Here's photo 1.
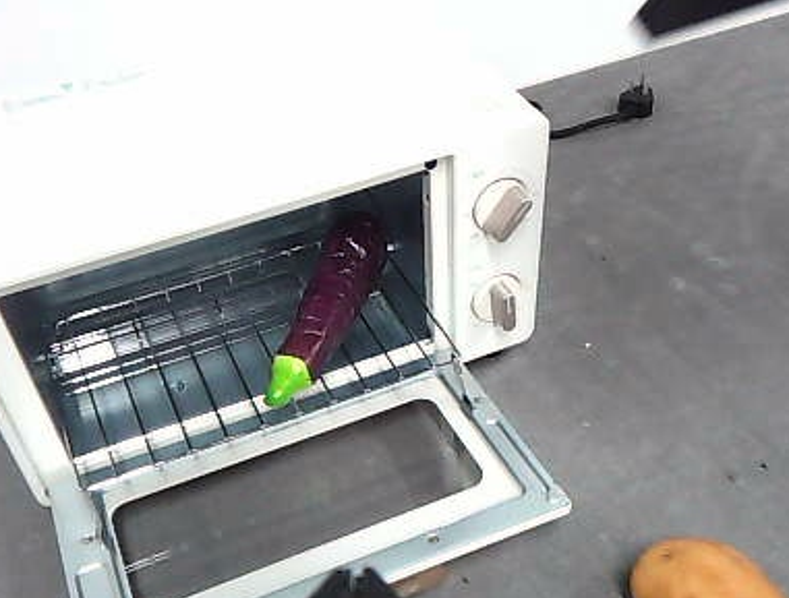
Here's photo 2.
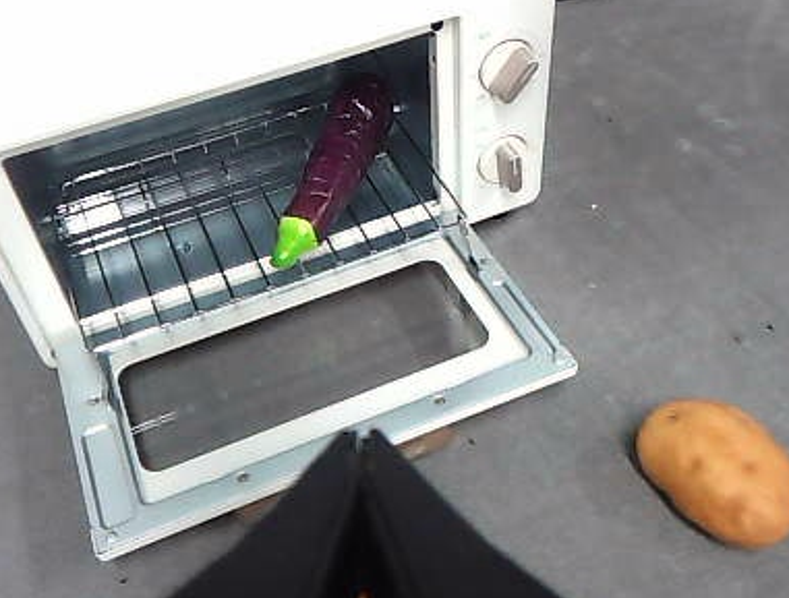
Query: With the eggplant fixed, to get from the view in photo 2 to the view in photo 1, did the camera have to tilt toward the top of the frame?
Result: yes
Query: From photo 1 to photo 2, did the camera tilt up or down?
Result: down
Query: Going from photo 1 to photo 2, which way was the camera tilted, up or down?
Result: down
